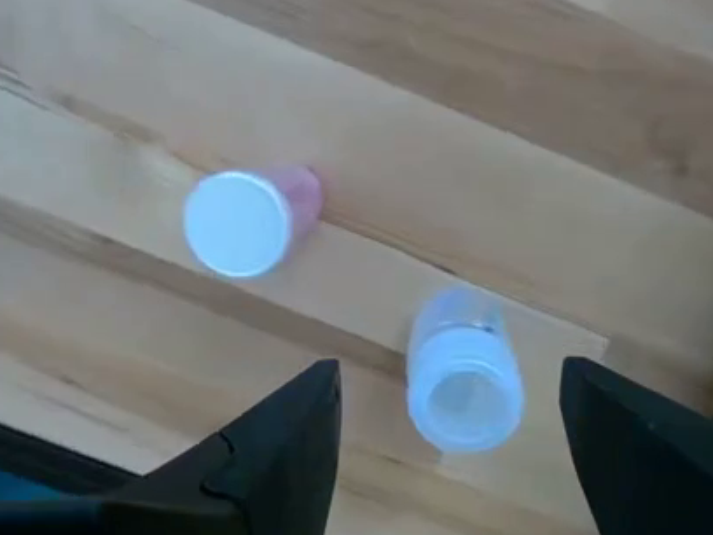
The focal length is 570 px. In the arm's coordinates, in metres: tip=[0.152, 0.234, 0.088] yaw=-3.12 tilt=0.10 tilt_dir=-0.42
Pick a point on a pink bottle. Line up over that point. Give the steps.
Pink bottle: at (250, 222)
Where the gripper would land: (462, 248)
Error right in the picture ~ -0.054 m
Error up in the picture ~ 0.022 m
Picture right, in the arm's axes = (cos(yaw), sin(yaw)) = (cos(-3.12), sin(-3.12)) = (-1.000, -0.022)
Picture up, in the arm's axes = (-sin(yaw), cos(yaw)) = (0.022, -1.000)
Move = error right * picture right + error up * picture up = -0.054 * (-1.000, -0.022) + 0.022 * (0.022, -1.000) = (0.054, -0.021) m
New position = tip + move = (0.152, 0.234) + (0.054, -0.021) = (0.206, 0.213) m
Distance to move = sqrt(0.054**2 + (-0.021)**2) = 0.058 m
Lined up before moving (within 0.02 m)? 0.058 >= 0.02, so no
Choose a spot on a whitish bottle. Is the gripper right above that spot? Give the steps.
Whitish bottle: at (463, 380)
Where the gripper would land: (462, 248)
Error right in the picture ~ 0.001 m
Error up in the picture ~ -0.019 m
Picture right, in the arm's axes = (cos(yaw), sin(yaw)) = (cos(-3.12), sin(-3.12)) = (-1.000, -0.022)
Picture up, in the arm's axes = (-sin(yaw), cos(yaw)) = (0.022, -1.000)
Move = error right * picture right + error up * picture up = 0.001 * (-1.000, -0.022) + (-0.019) * (0.022, -1.000) = (-0.001, 0.019) m
New position = tip + move = (0.152, 0.234) + (-0.001, 0.019) = (0.151, 0.253) m
Distance to move = sqrt((-0.001)**2 + 0.019**2) = 0.019 m
Lined up (within 0.02 m)? 0.019 < 0.02, so yes
